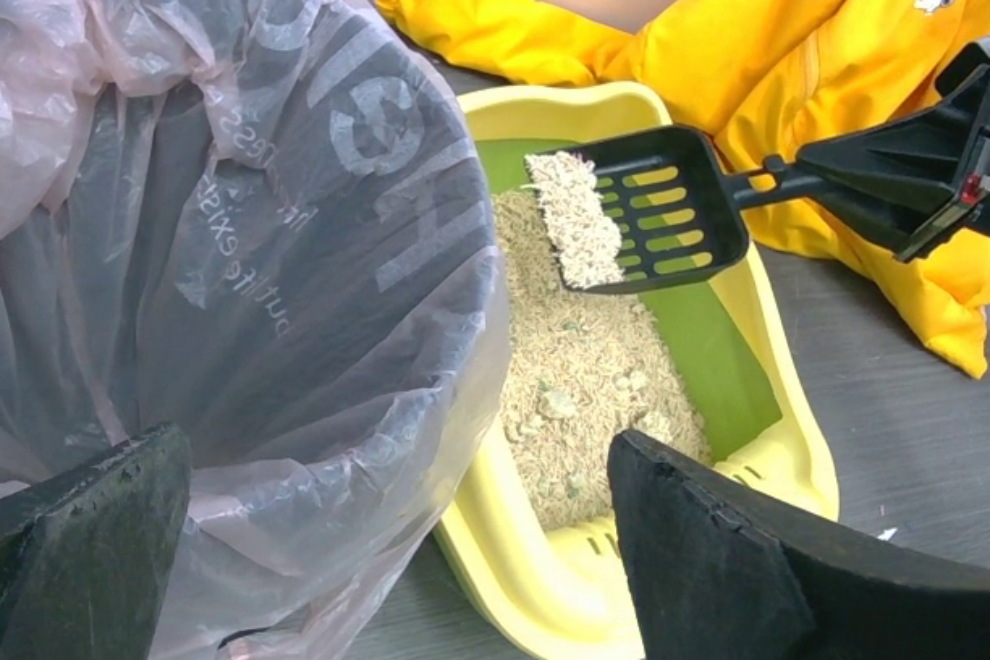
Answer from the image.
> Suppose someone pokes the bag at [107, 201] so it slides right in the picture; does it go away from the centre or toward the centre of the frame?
toward the centre
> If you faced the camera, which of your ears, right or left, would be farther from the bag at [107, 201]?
left
